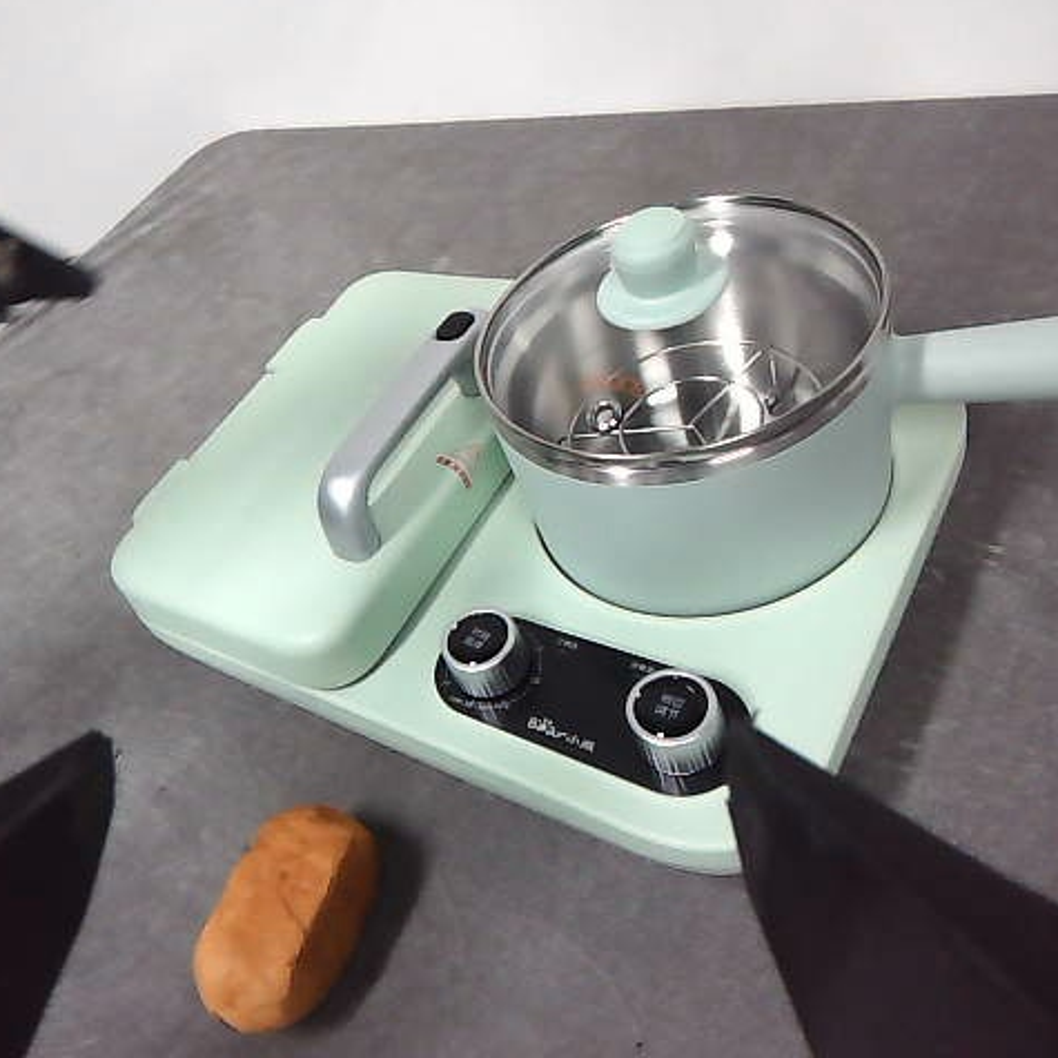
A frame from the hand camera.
In 'from the camera, the lid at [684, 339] is on the ___ of the tan potato', which option is incorrect, right or left?
left
To slide the tan potato away from the centre of the photo, which side of it should you push on, left or right?
right
